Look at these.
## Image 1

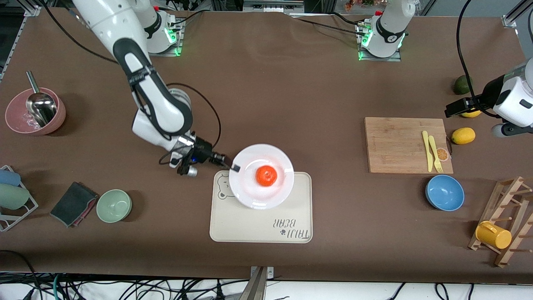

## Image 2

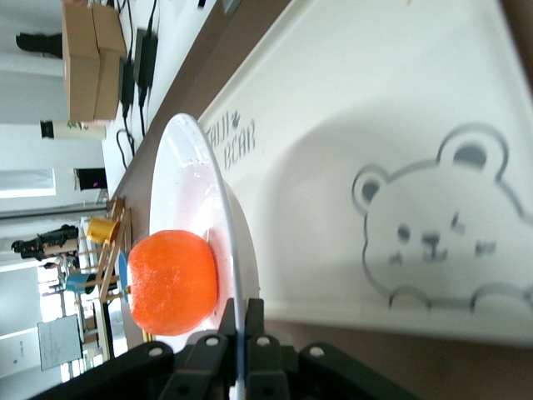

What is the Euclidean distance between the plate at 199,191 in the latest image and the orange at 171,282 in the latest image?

I get 6.4 cm.

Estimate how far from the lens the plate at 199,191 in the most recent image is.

Around 22.6 cm.

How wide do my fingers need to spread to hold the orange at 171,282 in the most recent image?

Just about 5.9 cm.

